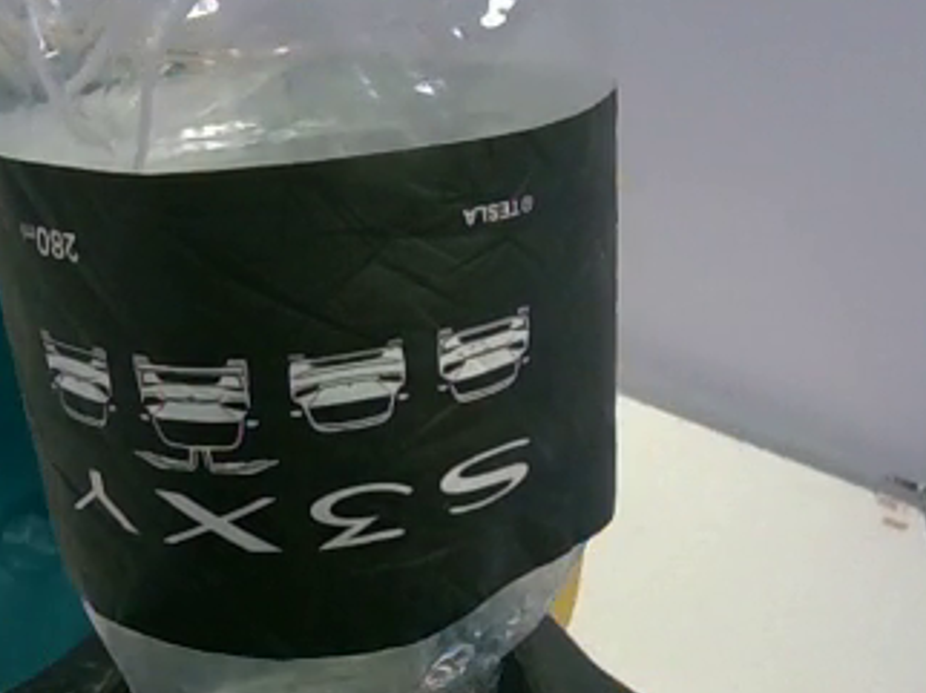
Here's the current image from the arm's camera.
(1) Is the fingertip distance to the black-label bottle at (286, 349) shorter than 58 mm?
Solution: No.
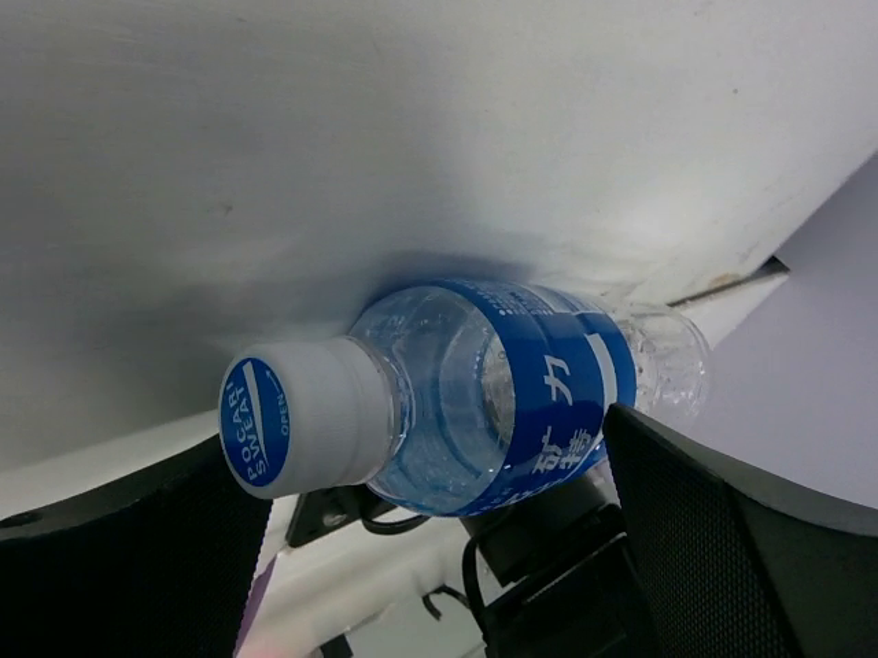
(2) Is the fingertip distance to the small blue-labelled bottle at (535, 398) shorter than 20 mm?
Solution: No.
